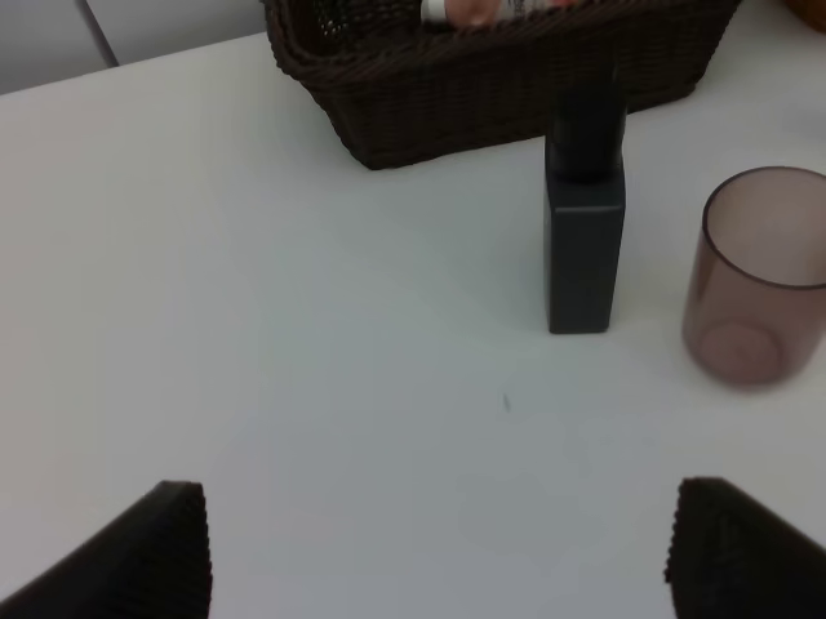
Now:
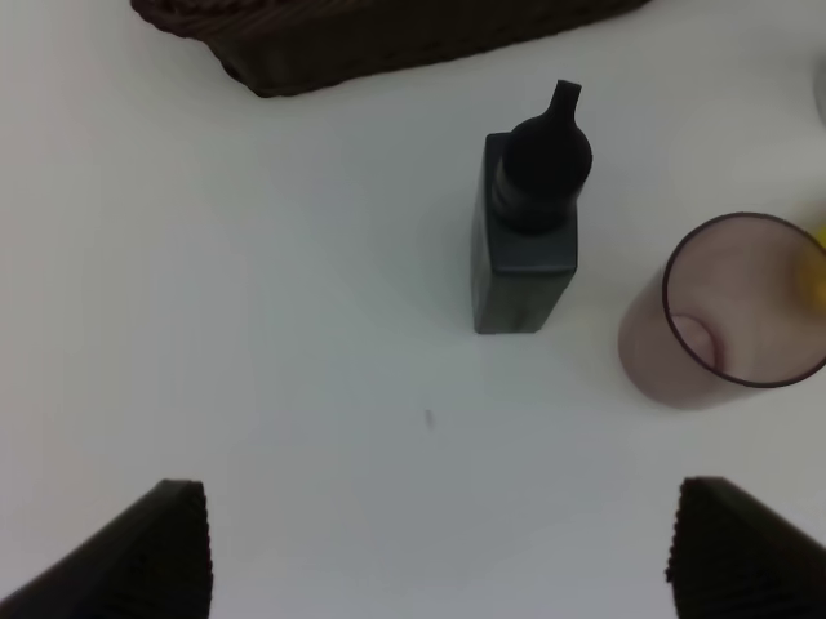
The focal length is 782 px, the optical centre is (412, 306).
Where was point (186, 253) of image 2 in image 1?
[300, 279]
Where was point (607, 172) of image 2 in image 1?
[666, 210]
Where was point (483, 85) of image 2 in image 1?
hidden
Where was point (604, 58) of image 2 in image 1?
[659, 131]
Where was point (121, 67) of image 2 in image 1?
[262, 156]
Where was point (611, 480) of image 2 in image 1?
[688, 459]
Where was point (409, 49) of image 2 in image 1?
[490, 122]
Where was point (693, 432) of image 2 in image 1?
[769, 417]
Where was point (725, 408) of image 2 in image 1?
[800, 396]
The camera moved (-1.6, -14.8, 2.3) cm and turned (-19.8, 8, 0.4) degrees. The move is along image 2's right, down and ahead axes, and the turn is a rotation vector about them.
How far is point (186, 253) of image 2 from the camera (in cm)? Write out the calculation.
Same point in image 1: (300, 279)
Lens distortion: small
With the camera's turn undone = (300, 279) rotated by (19.8, -8, -0.4) degrees = (170, -11)
Shift in y = -11 - 253 = -264 px
Pixels from centre = -11 - 306 = -317 px
Depth = (focal length · move down - pixels from centre · move ahead) / shift = (782 · (-14.8) - (-317) · 2.3) / (-264) = (-11573.6 - (-729.1)) / (-264) = -10844.5 / (-264) = 41.1 cm
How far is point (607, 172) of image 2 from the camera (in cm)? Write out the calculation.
Same point in image 1: (666, 210)
Lens distortion: small
With the camera's turn undone = (666, 210) rotated by (19.8, -8, -0.4) degrees = (568, -81)
Shift in y = -81 - 172 = -253 px
Pixels from centre = -81 - 306 = -387 px
Depth = (focal length · move down - pixels from centre · move ahead) / shift = (782 · (-14.8) - (-387) · 2.3) / (-253) = (-11573.6 - (-890.1)) / (-253) = -10683.5 / (-253) = 42.2 cm
